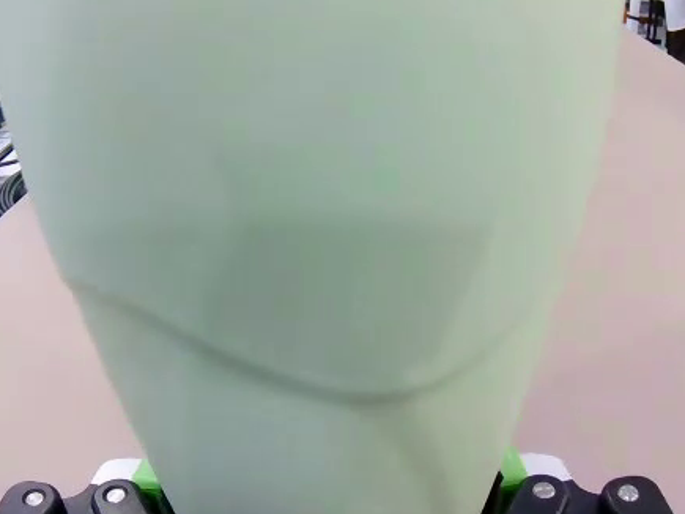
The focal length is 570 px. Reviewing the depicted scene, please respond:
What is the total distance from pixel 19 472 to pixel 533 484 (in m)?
0.169

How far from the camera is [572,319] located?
0.225 meters

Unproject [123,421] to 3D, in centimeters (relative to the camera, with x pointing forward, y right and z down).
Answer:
(19.2, -7.9, 6.1)

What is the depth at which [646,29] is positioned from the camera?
7.569 feet

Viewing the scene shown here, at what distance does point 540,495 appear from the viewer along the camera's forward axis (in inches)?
3.83

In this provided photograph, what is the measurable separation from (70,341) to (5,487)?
7.9 cm

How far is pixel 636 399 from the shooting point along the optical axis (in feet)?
0.608

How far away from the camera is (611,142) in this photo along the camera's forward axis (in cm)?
37.1

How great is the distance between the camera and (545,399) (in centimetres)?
19.2

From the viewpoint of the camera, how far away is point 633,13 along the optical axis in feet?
7.581

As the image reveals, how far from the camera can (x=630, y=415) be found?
18.0 centimetres

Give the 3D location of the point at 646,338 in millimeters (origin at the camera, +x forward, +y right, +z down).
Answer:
(211, 125, 34)

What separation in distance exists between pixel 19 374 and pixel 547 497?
209 millimetres

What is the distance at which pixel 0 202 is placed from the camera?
1.955 ft

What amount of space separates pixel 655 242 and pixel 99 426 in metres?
0.271

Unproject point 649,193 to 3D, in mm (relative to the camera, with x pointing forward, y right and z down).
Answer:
(309, 185, -37)
